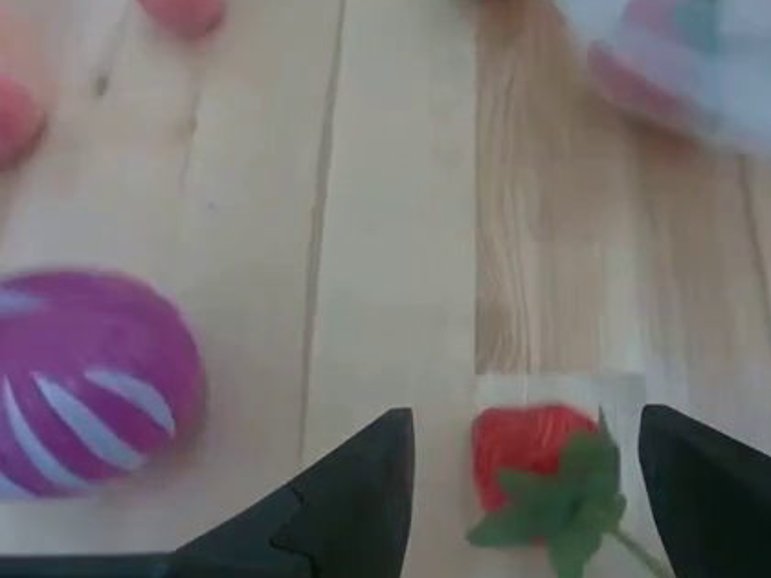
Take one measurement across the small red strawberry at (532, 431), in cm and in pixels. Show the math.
Real span ≈ 2.4 cm
Opposite edges: (474, 470), (571, 407)
Span in the image = √((571 − 474)² + (470 − 407)²) = 116 px
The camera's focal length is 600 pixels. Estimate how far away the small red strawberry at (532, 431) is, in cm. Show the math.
Depth = focal length × real span ÷ span in the image = 600 × 2.4 ÷ 116 = 12.4 cm
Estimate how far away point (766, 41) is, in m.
0.13
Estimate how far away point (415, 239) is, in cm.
16.9
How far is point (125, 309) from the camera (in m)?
0.13
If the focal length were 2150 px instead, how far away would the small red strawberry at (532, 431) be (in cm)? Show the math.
Depth = focal length × real span ÷ span in the image = 2150 × 2.4 ÷ 116 = 44.5 cm
